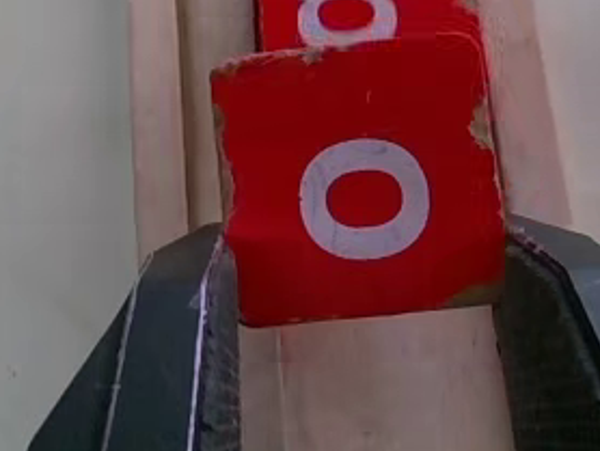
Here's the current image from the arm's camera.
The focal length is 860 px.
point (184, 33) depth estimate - 12.8 cm.
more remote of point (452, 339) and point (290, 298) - Point (452, 339).
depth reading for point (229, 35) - 12.6 cm.
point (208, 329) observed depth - 7.5 cm.
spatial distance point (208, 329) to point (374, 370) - 4.6 cm.
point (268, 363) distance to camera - 11.7 cm.
